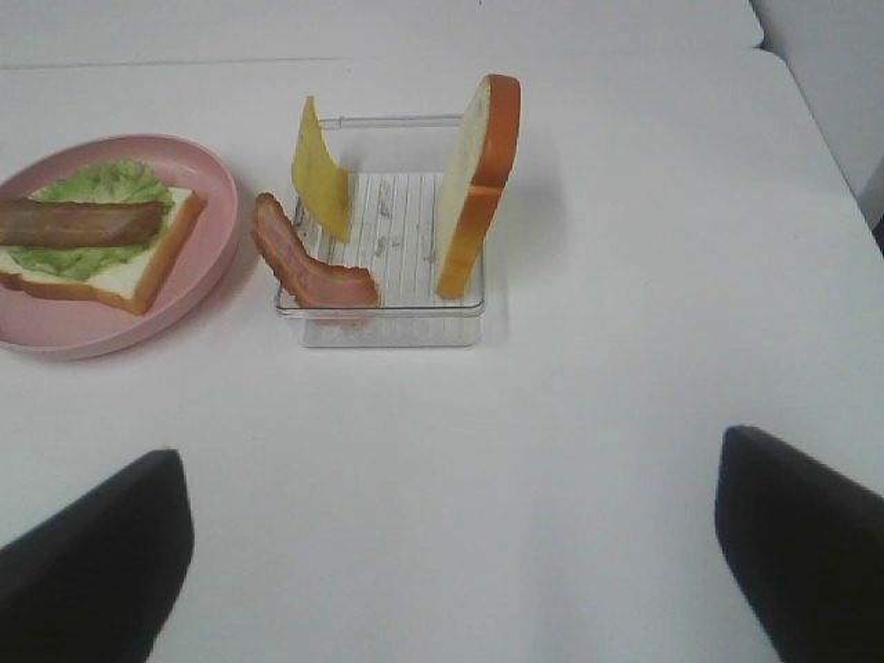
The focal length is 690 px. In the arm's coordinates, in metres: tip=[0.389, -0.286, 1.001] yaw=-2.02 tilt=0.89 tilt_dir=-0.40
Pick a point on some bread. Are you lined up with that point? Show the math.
Bread: pixel (479, 165)
Going straight down, the gripper lands at: (461, 636)
Gap right in the picture ≈ 0.018 m
Gap up in the picture ≈ 0.236 m
Picture right, in the arm's axes = (cos(yaw), sin(yaw)) = (cos(-2.02), sin(-2.02)) = (-0.434, -0.901)
Picture up, in the arm's axes = (-sin(yaw), cos(yaw)) = (0.901, -0.434)
Move = gap right · picture right + gap up · picture up = 0.018 · (-0.434, -0.901) + 0.236 · (0.901, -0.434) = (0.205, -0.119) m
New position = tip + move = (0.389, -0.286) + (0.205, -0.119) = (0.594, -0.405) m
Distance to move = √(0.205² + (-0.119)²) = 0.237 m
Lined up (within 0.02 m)? 0.237 ≥ 0.02, so no
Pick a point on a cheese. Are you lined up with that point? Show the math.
Cheese: pixel (321, 183)
Going straight down, the gripper lands at: (461, 636)
Gap right in the picture ≈ -0.097 m
Gap up in the picture ≈ 0.310 m
Picture right, in the arm's axes = (cos(yaw), sin(yaw)) = (cos(-2.02), sin(-2.02)) = (-0.434, -0.901)
Picture up, in the arm's axes = (-sin(yaw), cos(yaw)) = (0.901, -0.434)
Move = gap right · picture right + gap up · picture up = -0.097 · (-0.434, -0.901) + 0.310 · (0.901, -0.434) = (0.321, -0.047) m
New position = tip + move = (0.389, -0.286) + (0.321, -0.047) = (0.710, -0.333) m
Distance to move = √(0.321² + (-0.047)²) = 0.324 m
Lined up (within 0.02 m)? 0.324 ≥ 0.02, so no
